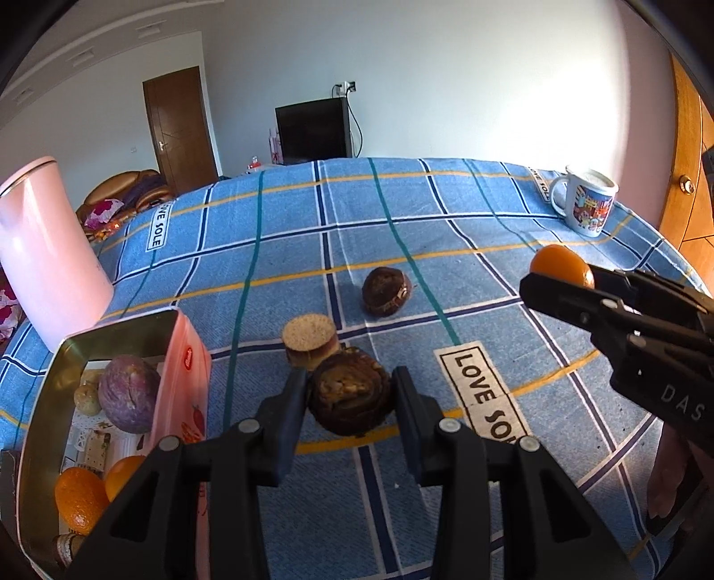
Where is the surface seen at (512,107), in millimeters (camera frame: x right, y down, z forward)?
(680, -828, 760)

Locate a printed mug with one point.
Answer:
[586, 203]

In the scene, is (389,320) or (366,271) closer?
(389,320)

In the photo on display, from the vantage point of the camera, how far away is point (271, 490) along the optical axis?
0.367 feet

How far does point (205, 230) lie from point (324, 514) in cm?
32.9

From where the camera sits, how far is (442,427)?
0.075 meters

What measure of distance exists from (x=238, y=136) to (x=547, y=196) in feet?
11.253

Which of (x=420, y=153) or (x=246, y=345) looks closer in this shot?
(x=246, y=345)

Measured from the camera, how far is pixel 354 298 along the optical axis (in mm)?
219

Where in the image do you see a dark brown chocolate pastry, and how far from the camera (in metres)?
(350, 391), 0.102 metres

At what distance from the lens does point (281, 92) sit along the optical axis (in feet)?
5.644

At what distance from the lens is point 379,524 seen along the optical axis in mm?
97

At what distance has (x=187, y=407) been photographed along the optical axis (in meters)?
0.125

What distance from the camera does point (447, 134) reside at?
106.8 centimetres

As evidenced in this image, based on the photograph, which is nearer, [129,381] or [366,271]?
[129,381]

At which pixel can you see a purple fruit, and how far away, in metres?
[128, 393], 0.108 metres

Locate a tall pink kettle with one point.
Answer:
(43, 249)

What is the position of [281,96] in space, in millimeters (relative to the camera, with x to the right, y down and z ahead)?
(-569, -1759, 1752)

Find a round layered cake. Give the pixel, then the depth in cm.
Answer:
(309, 338), 15.4 cm

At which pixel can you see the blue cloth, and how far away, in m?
[401,222], 0.311 m

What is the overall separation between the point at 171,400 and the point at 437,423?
12.3 cm

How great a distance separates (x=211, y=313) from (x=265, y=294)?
0.168 ft

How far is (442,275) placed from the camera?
23.8 centimetres
